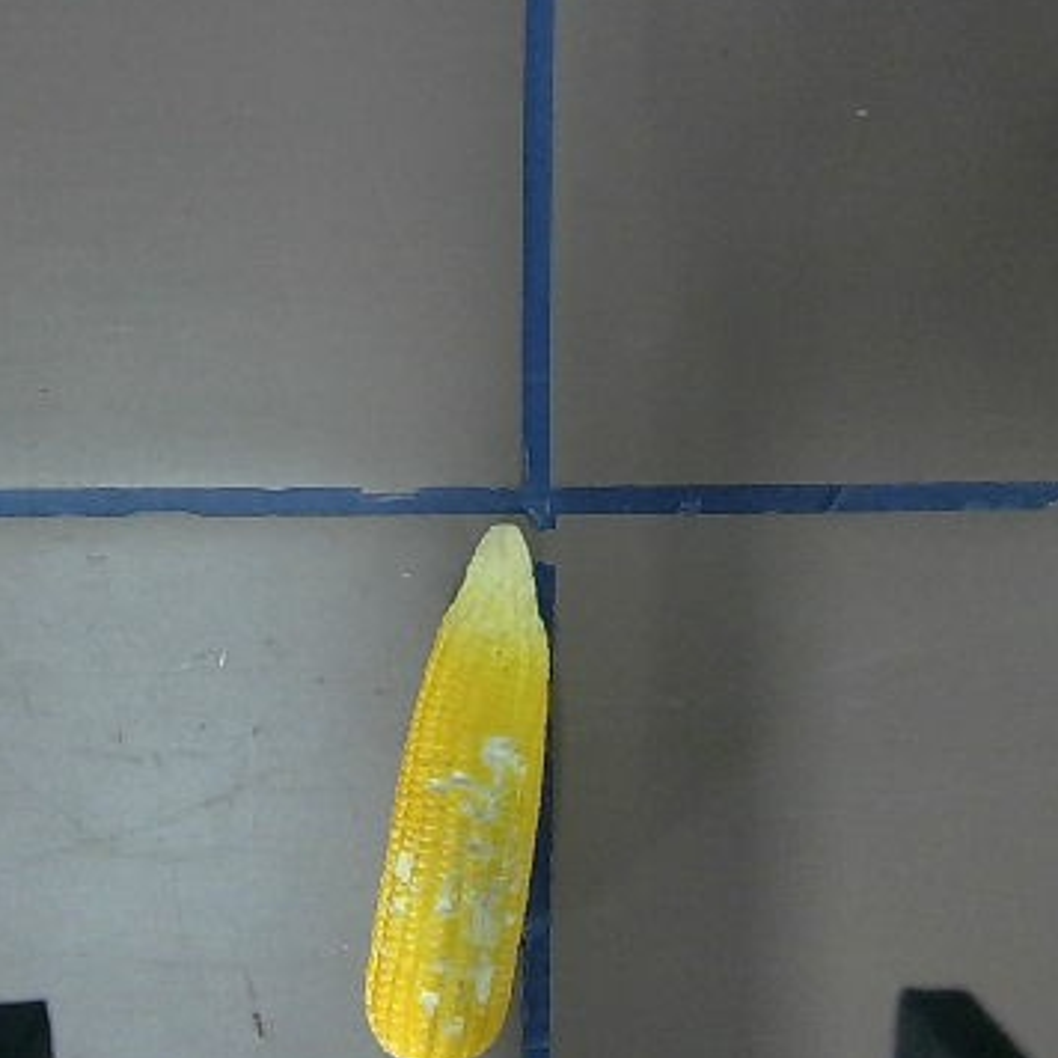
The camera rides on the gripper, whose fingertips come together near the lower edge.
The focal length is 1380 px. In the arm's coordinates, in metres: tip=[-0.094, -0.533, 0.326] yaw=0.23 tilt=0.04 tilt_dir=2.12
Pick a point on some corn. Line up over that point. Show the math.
Corn: pixel (450, 913)
Spot straight below the gripper: (411, 627)
Gap right in the picture ≈ 0.010 m
Gap up in the picture ≈ -0.090 m
Picture right, in the arm's axes = (cos(yaw), sin(yaw)) = (cos(0.23), sin(0.23)) = (0.974, 0.228)
Picture up, in the arm's axes = (-sin(yaw), cos(yaw)) = (-0.228, 0.974)
Move = gap right × picture right + gap up × picture up = 0.010 × (0.974, 0.228) + (-0.090) × (-0.228, 0.974) = (0.030, -0.085) m
New position = tip + move = (-0.094, -0.533) + (0.030, -0.085) = (-0.064, -0.618) m
Distance to move = √(0.030² + (-0.085)²) = 0.090 m
Lined up to begin with (within 0.02 m)? 0.090 ≥ 0.02, so no
